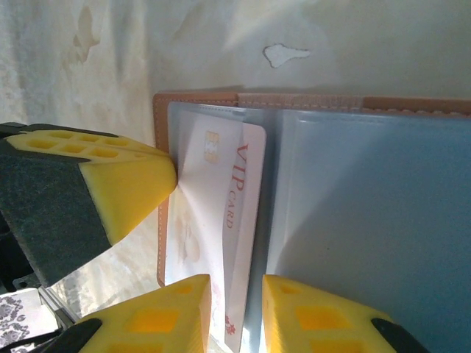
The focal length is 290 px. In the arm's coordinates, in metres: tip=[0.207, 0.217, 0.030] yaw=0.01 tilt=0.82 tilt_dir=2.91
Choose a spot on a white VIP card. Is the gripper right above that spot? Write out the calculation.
White VIP card: pixel (213, 206)
Going straight down, the gripper lands at: (258, 276)
Gap right in the picture ≈ -0.024 m
Gap up in the picture ≈ 0.019 m
Picture right, in the arm's axes = (cos(yaw), sin(yaw)) = (cos(0.01), sin(0.01)) = (1.000, 0.010)
Picture up, in the arm's axes = (-sin(yaw), cos(yaw)) = (-0.010, 1.000)
Move = gap right × picture right + gap up × picture up = -0.024 × (1.000, 0.010) + 0.019 × (-0.010, 1.000) = (-0.024, 0.019) m
Target = tip + move = (0.207, 0.217) + (-0.024, 0.019) = (0.183, 0.236) m
Length of the move = √((-0.024)² + 0.019²) = 0.031 m
Lined up (within 0.02 m)? 0.031 ≥ 0.02, so no
